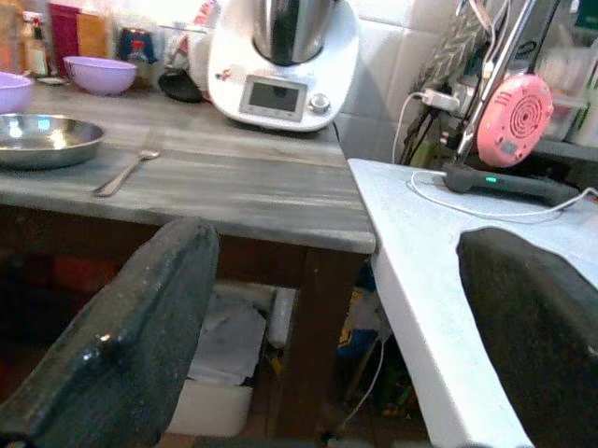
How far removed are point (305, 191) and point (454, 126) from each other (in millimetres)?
432

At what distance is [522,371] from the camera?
0.074 metres

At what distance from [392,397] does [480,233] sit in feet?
3.253

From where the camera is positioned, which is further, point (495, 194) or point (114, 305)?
point (495, 194)

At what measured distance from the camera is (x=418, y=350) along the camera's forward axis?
0.894 feet

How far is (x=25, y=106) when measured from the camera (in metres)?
0.507

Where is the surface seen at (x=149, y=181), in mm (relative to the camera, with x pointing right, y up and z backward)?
(-172, 42, -436)

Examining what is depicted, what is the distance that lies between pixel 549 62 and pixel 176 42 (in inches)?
32.87

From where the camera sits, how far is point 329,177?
1.810ft

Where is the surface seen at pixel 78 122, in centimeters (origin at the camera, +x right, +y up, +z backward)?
(-29.0, 12.6, -50.0)

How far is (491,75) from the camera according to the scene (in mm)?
647

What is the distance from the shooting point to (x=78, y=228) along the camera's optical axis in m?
0.393

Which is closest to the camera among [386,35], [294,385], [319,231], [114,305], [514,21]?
[114,305]

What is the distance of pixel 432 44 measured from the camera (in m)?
0.979

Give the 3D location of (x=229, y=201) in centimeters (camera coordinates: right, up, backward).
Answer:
(-7.7, 1.9, -42.2)

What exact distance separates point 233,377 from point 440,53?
0.832 m

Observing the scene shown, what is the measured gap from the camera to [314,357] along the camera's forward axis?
1.613 feet

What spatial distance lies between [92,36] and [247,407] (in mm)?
931

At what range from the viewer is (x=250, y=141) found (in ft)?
2.186

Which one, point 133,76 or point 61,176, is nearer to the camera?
point 61,176

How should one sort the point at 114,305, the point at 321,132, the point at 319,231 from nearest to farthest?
the point at 114,305
the point at 319,231
the point at 321,132

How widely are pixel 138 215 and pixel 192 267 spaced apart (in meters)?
0.330

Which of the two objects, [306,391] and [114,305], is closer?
[114,305]
